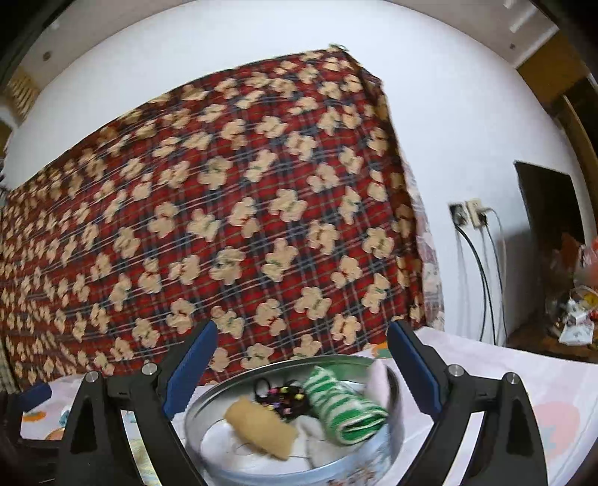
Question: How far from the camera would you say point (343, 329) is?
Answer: 0.494 meters.

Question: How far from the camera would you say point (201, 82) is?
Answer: 0.464 meters.

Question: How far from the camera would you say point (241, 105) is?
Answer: 0.465 meters.

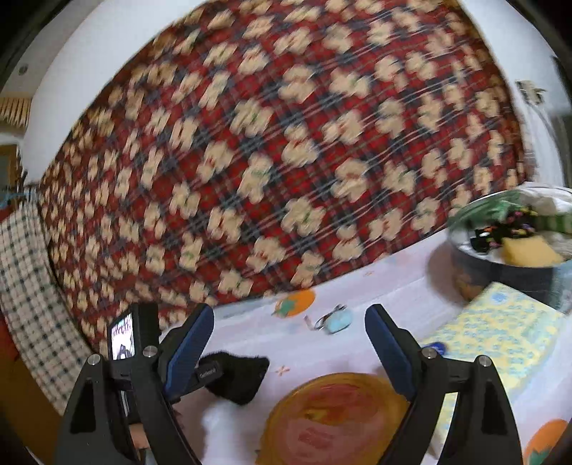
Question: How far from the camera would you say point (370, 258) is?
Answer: 0.429 meters.

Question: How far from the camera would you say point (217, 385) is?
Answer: 0.226 meters.

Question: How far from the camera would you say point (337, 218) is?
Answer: 0.393 meters.

